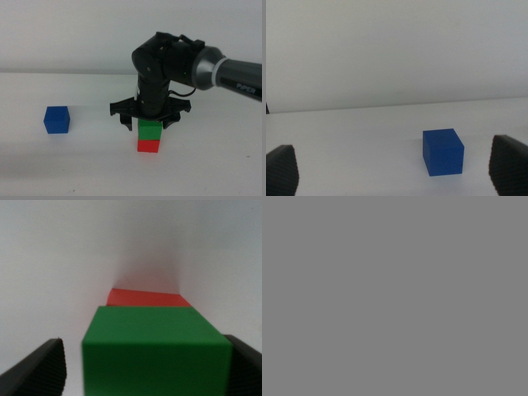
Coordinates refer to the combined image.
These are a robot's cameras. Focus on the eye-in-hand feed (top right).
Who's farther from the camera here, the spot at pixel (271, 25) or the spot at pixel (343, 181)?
The farther one is the spot at pixel (271, 25).
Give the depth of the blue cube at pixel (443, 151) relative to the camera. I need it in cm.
Roughly 35.8 cm.
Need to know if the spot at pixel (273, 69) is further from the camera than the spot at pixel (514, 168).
yes
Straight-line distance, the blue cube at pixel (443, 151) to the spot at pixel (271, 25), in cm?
About 45.6 cm.
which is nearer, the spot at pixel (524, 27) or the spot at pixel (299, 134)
The closer one is the spot at pixel (299, 134).
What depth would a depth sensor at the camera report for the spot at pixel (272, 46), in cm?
Its depth is about 55.7 cm.
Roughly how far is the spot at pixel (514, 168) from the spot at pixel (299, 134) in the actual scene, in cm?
About 46.6 cm apart.
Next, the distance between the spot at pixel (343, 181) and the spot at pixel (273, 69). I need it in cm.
Estimated: 35.5 cm.
